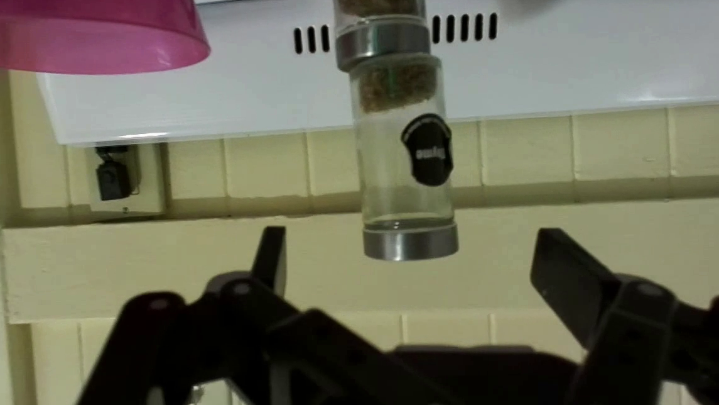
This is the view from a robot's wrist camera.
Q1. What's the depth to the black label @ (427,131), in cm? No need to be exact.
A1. 21

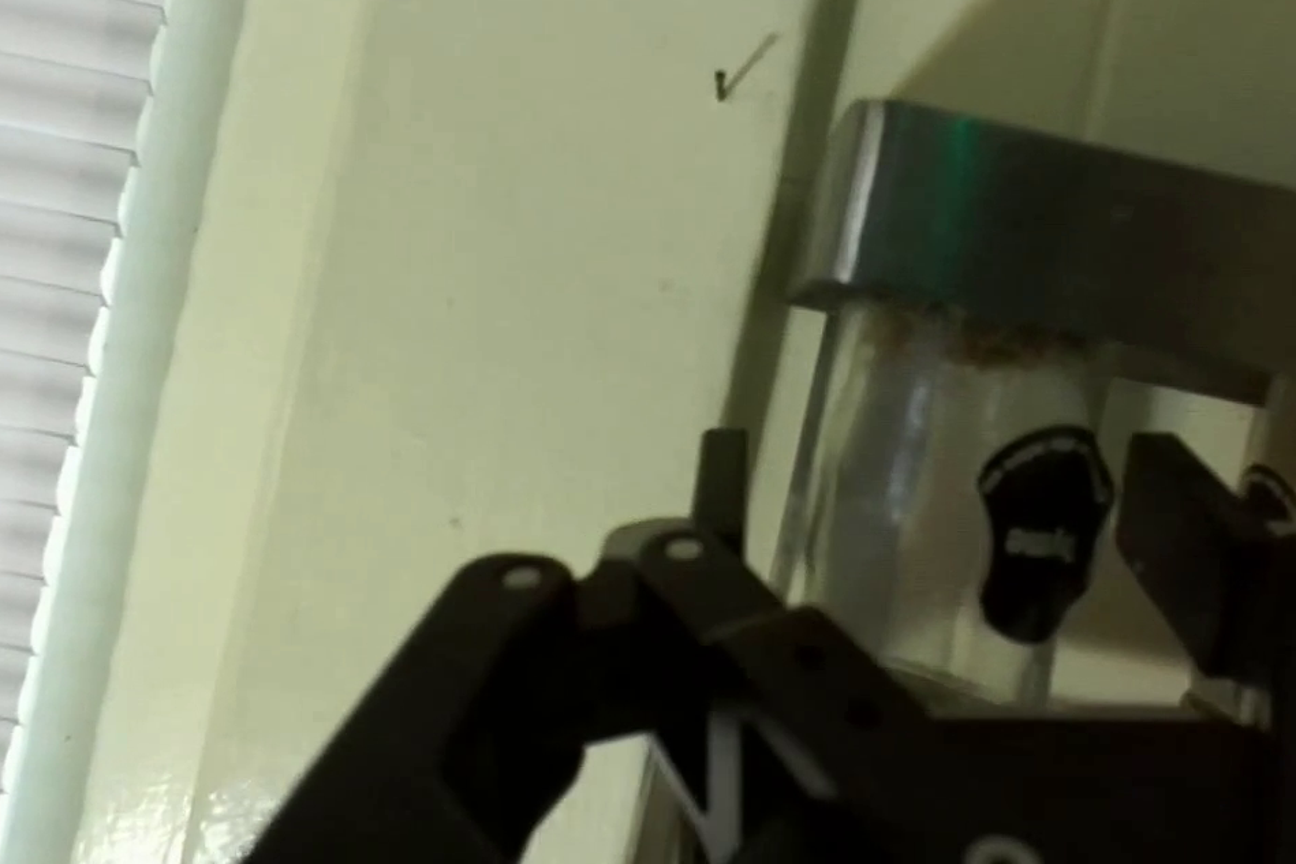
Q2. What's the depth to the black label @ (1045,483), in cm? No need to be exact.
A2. 14

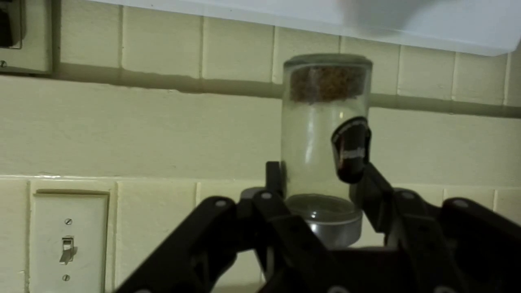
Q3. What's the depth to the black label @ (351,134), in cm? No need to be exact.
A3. 15

